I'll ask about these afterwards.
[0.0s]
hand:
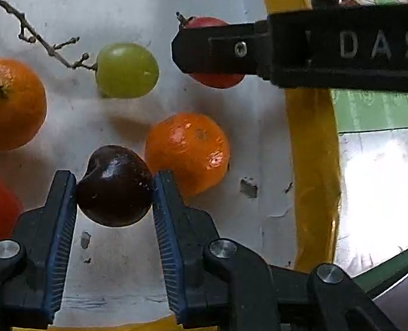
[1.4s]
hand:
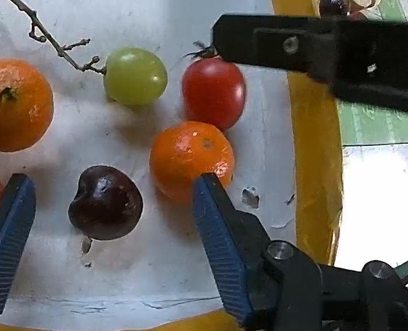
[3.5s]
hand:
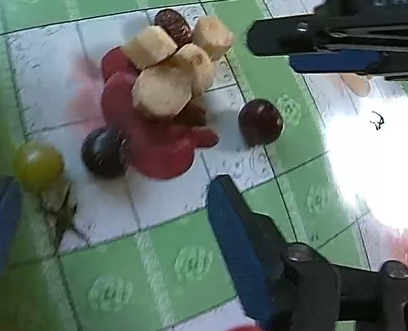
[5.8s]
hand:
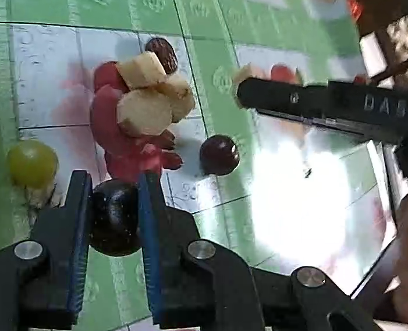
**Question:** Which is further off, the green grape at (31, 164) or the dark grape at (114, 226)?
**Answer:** the green grape

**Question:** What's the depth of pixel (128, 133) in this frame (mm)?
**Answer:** 222 millimetres

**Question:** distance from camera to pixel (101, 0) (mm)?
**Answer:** 229 millimetres

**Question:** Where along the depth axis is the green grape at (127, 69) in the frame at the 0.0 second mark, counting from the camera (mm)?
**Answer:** 143 millimetres

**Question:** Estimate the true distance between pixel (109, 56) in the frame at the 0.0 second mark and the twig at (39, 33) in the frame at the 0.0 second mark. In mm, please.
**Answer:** 38 millimetres

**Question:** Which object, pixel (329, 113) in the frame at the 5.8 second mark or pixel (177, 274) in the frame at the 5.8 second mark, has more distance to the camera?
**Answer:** pixel (329, 113) in the frame at the 5.8 second mark

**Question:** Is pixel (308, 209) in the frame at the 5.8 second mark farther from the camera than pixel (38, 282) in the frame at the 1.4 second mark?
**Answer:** yes

